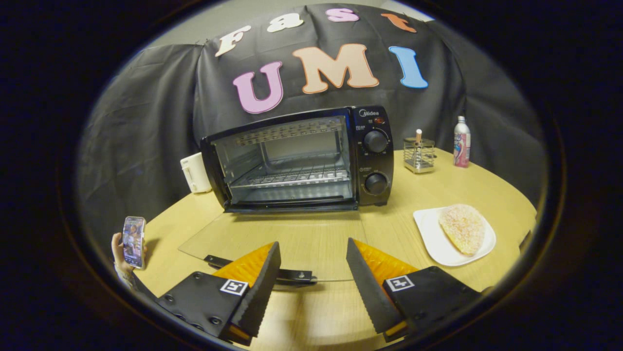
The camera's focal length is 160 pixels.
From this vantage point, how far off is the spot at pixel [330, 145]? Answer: Approx. 19.0 in
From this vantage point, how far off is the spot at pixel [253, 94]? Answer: Approx. 26.3 in
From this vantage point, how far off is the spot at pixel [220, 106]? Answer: Approx. 27.9 in
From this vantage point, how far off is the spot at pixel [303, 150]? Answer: Approx. 19.6 in
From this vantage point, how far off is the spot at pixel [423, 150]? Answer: Approx. 15.0 in
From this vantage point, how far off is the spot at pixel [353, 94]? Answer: Approx. 23.7 in
